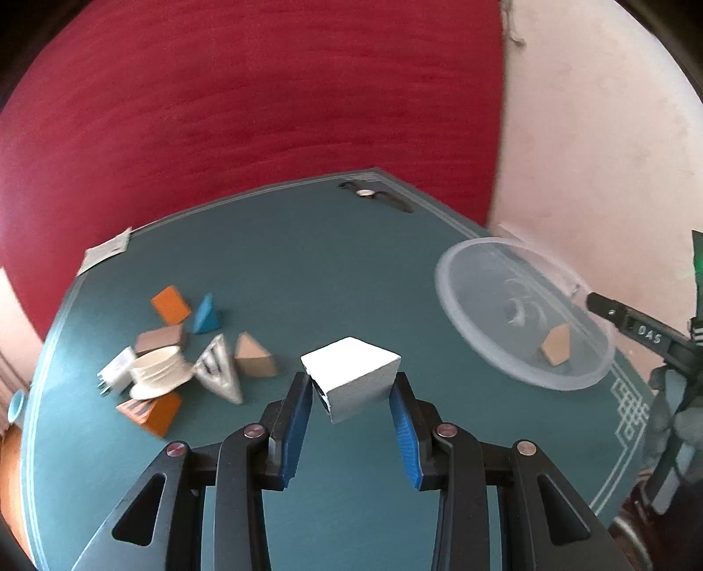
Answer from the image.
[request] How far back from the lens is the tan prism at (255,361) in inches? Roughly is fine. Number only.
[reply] 8
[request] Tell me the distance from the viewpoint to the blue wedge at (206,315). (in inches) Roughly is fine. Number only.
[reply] 10
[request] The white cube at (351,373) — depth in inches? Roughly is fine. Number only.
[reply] 4
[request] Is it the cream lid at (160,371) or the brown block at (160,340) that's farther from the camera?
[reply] brown block
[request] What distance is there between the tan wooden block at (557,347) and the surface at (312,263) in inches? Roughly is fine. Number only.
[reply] 12
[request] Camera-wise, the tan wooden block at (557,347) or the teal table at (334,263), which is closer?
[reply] tan wooden block
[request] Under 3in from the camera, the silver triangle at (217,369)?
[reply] no
